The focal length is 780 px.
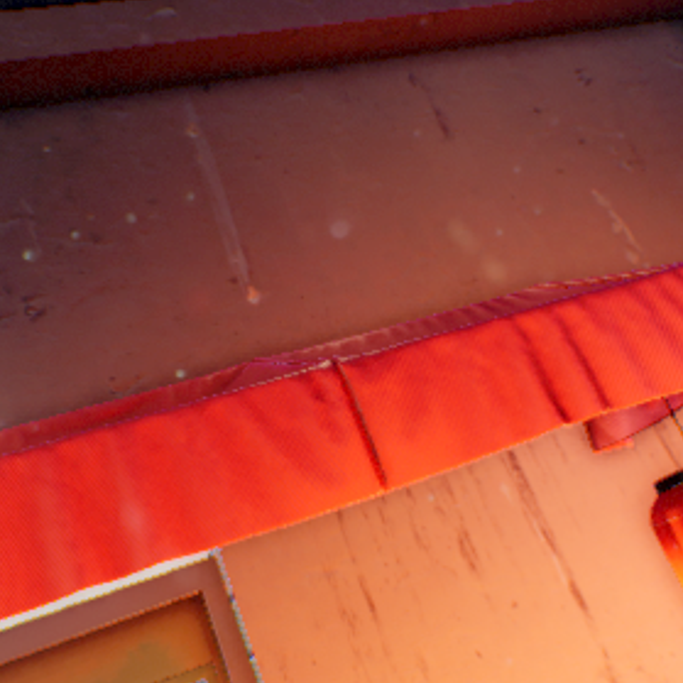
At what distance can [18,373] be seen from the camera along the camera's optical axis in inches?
117

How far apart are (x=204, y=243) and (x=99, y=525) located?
196 centimetres

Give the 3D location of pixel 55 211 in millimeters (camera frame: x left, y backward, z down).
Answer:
(1202, -3310, -535)

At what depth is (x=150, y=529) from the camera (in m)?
1.62

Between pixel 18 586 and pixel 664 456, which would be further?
pixel 664 456

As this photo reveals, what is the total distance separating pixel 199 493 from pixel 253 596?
1.00m

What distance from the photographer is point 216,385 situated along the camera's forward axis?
2567mm

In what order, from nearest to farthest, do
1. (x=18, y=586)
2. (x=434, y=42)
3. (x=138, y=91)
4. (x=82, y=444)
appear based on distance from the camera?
(x=18, y=586) → (x=82, y=444) → (x=138, y=91) → (x=434, y=42)

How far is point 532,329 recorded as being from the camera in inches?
81.8

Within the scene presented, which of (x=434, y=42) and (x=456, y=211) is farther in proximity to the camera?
(x=434, y=42)

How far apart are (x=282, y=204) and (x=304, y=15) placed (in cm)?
91

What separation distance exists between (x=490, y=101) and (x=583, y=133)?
1.75 ft

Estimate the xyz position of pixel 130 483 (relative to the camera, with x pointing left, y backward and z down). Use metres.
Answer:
(0.45, -1.65, 0.31)

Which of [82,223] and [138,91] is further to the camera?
[138,91]

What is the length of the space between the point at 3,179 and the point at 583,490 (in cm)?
268

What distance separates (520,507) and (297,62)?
2384 mm

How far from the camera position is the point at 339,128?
3.86m

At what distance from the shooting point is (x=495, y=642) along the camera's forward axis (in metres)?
2.66

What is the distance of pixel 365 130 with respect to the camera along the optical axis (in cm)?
389

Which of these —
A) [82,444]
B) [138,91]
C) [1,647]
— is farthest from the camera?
[138,91]

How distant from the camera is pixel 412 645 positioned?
8.51ft

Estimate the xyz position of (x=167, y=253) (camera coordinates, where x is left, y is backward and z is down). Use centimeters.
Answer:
(74, -335, -37)

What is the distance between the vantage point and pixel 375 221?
3.67 metres
